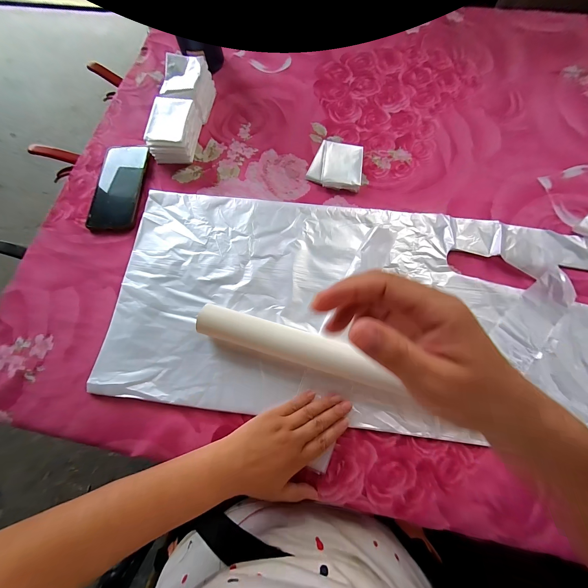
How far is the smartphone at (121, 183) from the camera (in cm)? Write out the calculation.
Opposite edges: (126, 146), (108, 232)
Actual size across the view ~ 14.6 cm
Apparent size = sqrt((126 - 108)**2 + (232 - 146)**2) = 88 px
Focal length ~ 250 px
Distance = focal length * actual size / apparent size = 250 * 14.6 / 88 = 41.5 cm
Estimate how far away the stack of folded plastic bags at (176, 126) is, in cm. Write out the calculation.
Opposite edges: (172, 97), (172, 164)
Actual size across the view ~ 11.0 cm
Apparent size = 164 - 97 = 67 px
Distance = focal length * actual size / apparent size = 250 * 11.0 / 67 = 41.0 cm
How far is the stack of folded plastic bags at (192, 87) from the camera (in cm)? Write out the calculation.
Opposite edges: (203, 57), (203, 124)
Actual size across the view ~ 12.0 cm
Apparent size = 124 - 57 = 67 px
Distance = focal length * actual size / apparent size = 250 * 12.0 / 67 = 44.8 cm
